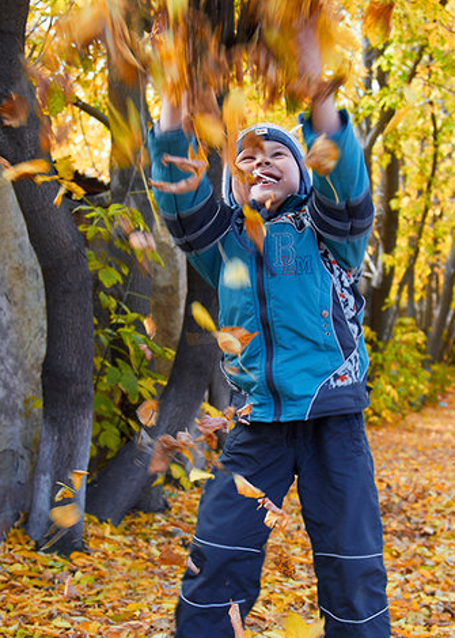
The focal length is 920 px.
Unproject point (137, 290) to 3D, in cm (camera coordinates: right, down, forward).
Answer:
(-50, -16, 520)

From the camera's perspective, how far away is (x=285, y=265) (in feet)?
7.95

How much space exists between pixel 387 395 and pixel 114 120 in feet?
31.6

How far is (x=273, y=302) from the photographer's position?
2401 millimetres

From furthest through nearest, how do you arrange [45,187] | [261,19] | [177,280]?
[177,280] > [45,187] > [261,19]

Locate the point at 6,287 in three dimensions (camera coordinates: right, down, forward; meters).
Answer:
(-1.06, -0.15, 4.54)

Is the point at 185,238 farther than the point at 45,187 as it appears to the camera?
No

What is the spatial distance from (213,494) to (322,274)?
0.65 meters

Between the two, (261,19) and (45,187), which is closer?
(261,19)

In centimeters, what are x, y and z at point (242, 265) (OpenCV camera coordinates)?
(4, -14, 245)

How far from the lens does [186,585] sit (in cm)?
243

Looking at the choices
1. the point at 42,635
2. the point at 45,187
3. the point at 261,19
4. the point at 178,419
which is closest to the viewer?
the point at 261,19

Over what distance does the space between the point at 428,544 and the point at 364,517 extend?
10.5 feet

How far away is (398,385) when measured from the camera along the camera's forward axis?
1226cm

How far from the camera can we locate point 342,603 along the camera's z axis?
7.82ft

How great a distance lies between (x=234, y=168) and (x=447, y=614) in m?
2.56

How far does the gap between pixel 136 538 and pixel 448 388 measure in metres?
16.9

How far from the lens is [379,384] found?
38.0 ft

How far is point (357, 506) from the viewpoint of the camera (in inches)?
93.8

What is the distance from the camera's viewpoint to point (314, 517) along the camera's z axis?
2432 millimetres

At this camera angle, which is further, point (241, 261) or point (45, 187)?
point (45, 187)

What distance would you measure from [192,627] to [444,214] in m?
17.2

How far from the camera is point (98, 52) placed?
11.8 feet
